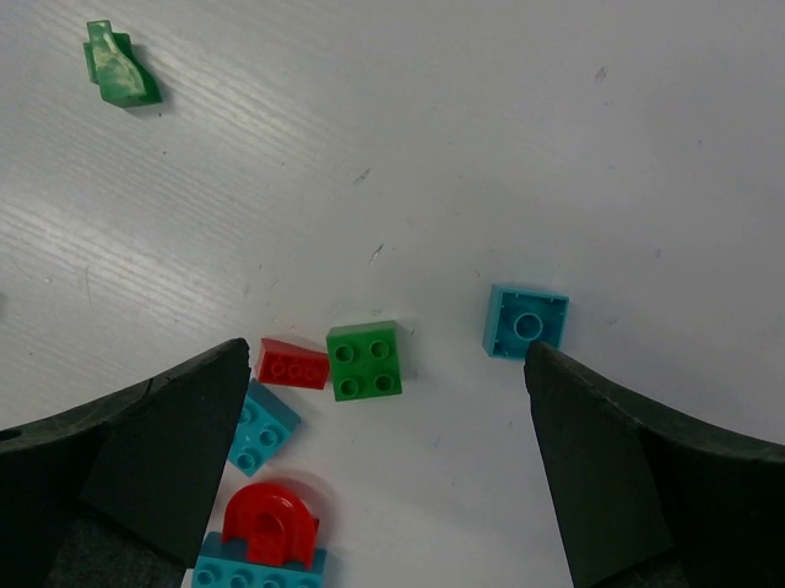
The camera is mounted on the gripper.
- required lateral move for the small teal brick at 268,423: left
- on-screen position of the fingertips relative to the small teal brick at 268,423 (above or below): above
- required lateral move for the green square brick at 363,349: left
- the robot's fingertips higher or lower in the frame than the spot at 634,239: lower
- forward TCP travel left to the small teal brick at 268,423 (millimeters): 15
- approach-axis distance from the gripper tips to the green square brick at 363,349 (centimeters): 4.0
